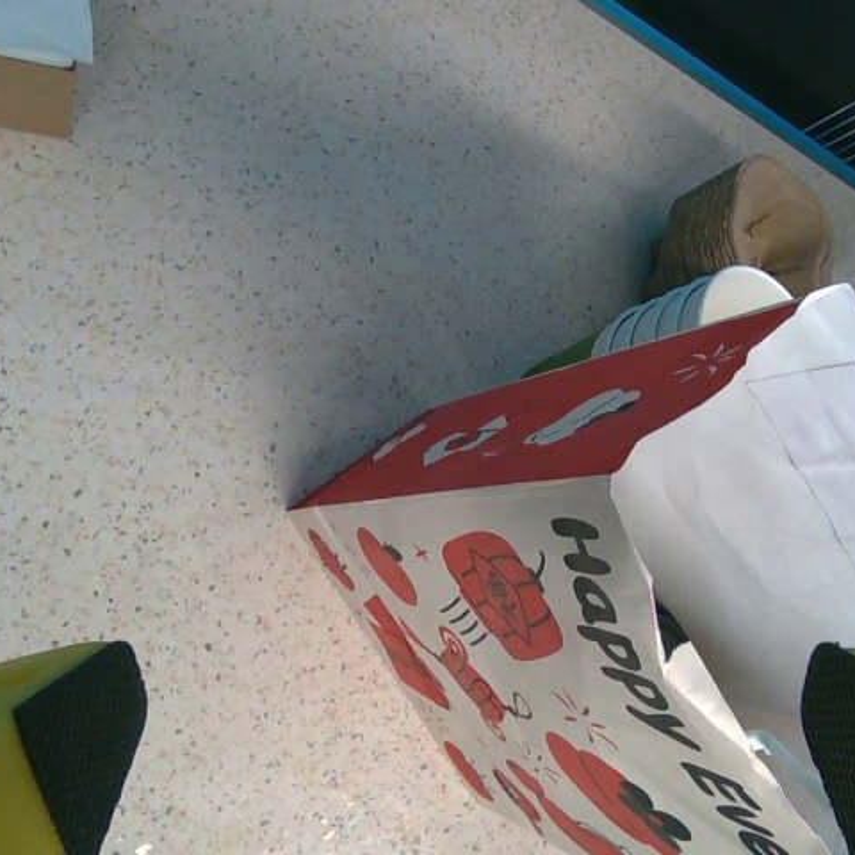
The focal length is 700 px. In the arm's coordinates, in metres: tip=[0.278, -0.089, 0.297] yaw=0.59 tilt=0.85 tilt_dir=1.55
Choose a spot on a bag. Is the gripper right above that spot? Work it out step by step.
Bag: at (599, 560)
Where the gripper would land: (147, 590)
Offset right in the picture ≈ 0.060 m
Offset up in the picture ≈ 0.016 m
Picture right, in the arm's axes = (cos(yaw), sin(yaw)) = (cos(0.59), sin(0.59)) = (0.831, 0.556)
Picture up, in the arm's axes = (-sin(yaw), cos(yaw)) = (-0.556, 0.831)
Move = offset right · picture right + offset up · picture up = 0.060 · (0.831, 0.556) + 0.016 · (-0.556, 0.831) = (0.041, 0.047) m
Target = tip + move = (0.278, -0.089) + (0.041, 0.047) = (0.319, -0.042) m
Distance to move = √(0.041² + 0.047²) = 0.062 m
Lined up (within 0.02 m)? 0.062 ≥ 0.02, so no
